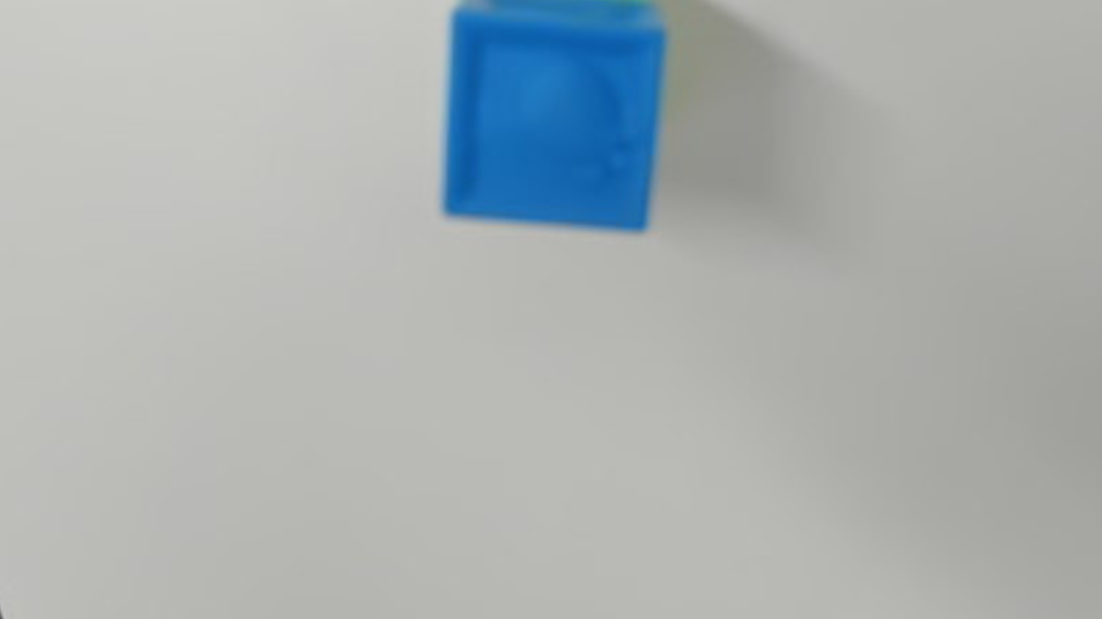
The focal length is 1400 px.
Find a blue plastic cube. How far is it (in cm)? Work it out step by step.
Pixel: (556, 79)
Endpoints: (451, 102), (656, 116)
Size in the image = √((656 − 451)² + (116 − 102)²) = 205 px
True size ≈ 5.2 cm
Distance = focal length × true size / size in the image = 1400 × 5.2 / 205 = 35.5 cm
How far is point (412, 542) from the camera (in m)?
0.50
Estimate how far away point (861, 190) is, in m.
0.46
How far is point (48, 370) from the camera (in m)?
0.48
